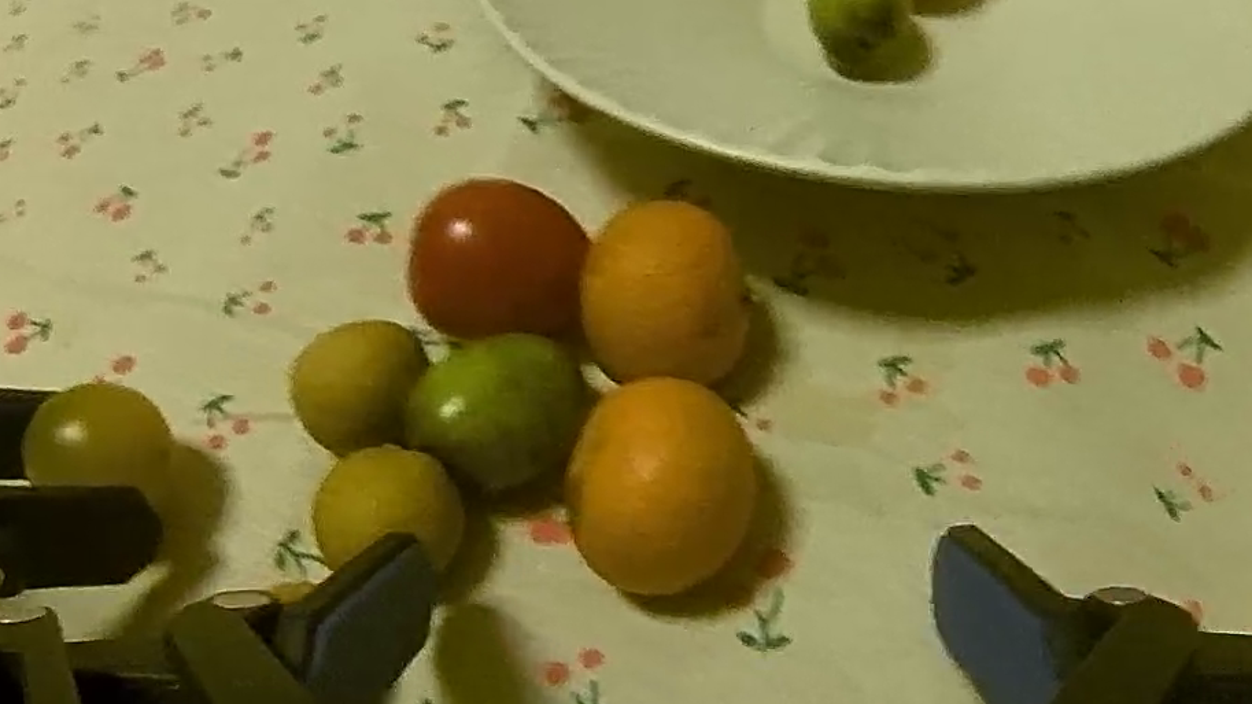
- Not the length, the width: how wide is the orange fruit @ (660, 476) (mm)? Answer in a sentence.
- The orange fruit @ (660, 476) has a width of 31 mm.
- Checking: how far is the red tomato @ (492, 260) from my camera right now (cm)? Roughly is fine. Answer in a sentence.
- The distance between the lens and the red tomato @ (492, 260) is 19 cm.
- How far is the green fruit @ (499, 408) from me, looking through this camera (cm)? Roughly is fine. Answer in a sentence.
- Seen from the camera, the green fruit @ (499, 408) lies at a depth of 17 cm.
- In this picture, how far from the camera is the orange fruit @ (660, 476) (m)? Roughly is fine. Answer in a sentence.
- The depth of the orange fruit @ (660, 476) is 0.16 m.
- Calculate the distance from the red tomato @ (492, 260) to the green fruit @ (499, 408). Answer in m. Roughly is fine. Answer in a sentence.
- A string stretched from the red tomato @ (492, 260) to the green fruit @ (499, 408) would measure 0.03 m.
